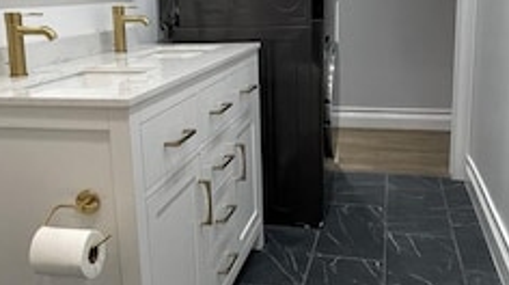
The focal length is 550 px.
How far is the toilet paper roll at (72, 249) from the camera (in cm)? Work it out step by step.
Endpoints: (29, 245), (106, 255)
Actual size ~ 15.9 cm
Size in pixels = sqrt((106 - 29)**2 + (255 - 245)**2) = 78 px
Depth = focal length * actual size / size in pixels = 550 * 15.9 / 78 = 112.1 cm
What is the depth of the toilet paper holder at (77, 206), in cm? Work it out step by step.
Endpoints: (42, 225), (109, 237)
Actual size ~ 15.0 cm
Size in pixels = sqrt((109 - 42)**2 + (237 - 225)**2) = 68 px
Depth = focal length * actual size / size in pixels = 550 * 15.0 / 68 = 121.3 cm
